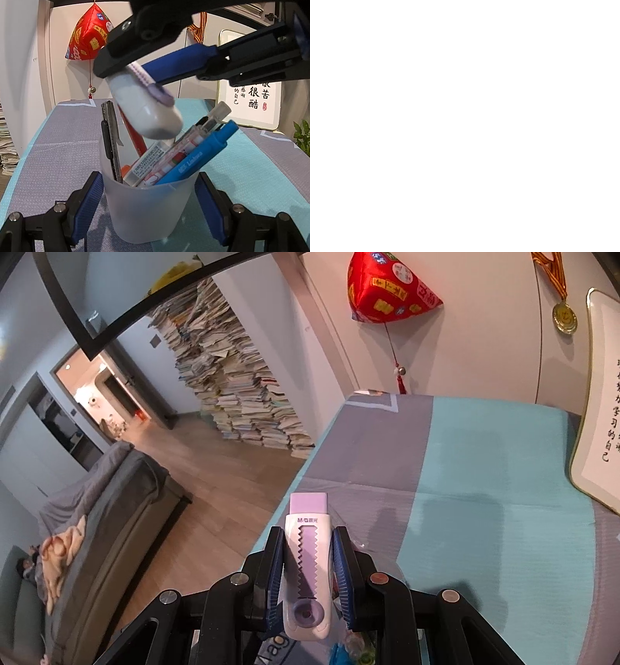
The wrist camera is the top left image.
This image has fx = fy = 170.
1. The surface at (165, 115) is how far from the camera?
It's 0.070 m away.
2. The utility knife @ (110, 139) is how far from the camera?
It's 0.104 m away.
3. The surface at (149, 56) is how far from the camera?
It's 0.584 m away.
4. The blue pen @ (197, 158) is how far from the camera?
It's 0.084 m away.
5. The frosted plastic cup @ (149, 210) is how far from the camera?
It's 0.094 m away.
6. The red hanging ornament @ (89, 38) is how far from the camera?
It's 0.376 m away.
